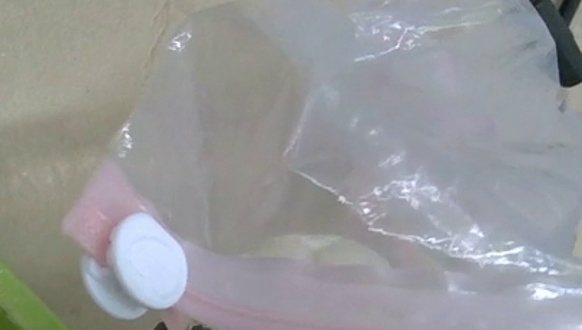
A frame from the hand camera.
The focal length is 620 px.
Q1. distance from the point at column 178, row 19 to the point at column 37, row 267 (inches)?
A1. Around 5.1 inches.

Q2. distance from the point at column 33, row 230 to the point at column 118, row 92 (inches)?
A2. Around 2.7 inches.

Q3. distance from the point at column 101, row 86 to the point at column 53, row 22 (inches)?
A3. Around 1.2 inches.

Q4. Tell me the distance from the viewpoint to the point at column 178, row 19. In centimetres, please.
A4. 28.7 centimetres.

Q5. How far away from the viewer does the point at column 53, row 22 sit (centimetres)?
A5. It's roughly 24.9 centimetres from the lens.

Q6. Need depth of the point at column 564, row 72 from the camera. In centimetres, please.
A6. 47.0 centimetres, roughly.

